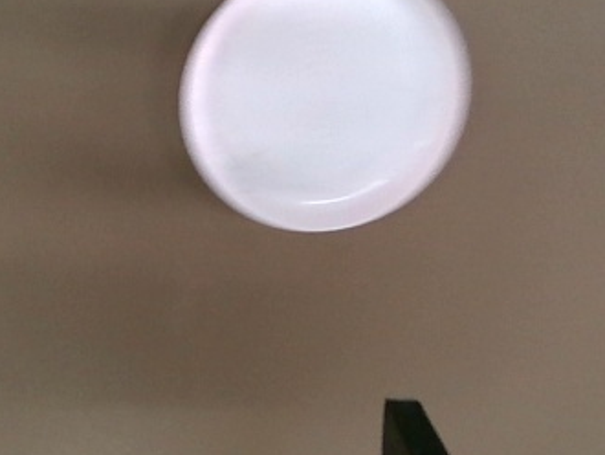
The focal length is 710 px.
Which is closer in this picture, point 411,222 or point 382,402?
point 411,222

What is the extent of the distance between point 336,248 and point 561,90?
0.195 metres

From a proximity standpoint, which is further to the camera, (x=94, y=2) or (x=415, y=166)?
(x=415, y=166)

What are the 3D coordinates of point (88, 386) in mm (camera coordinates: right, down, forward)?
(-164, 121, 544)

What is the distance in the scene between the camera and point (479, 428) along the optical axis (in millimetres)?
627

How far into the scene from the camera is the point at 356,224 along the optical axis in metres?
0.507

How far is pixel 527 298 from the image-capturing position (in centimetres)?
58.1

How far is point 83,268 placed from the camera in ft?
1.650

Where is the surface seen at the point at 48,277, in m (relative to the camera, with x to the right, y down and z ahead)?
(-0.183, 0.036, 0.501)

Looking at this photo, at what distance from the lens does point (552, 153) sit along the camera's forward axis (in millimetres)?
533

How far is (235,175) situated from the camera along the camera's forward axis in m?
0.491

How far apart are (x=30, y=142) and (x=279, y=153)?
0.557 ft

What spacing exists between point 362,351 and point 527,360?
0.455 feet

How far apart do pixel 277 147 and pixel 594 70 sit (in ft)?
0.754

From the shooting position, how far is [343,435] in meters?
0.605

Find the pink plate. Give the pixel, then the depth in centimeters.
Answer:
[325,94], 48.1 centimeters

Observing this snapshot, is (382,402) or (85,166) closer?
(85,166)

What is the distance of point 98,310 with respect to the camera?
1.703ft
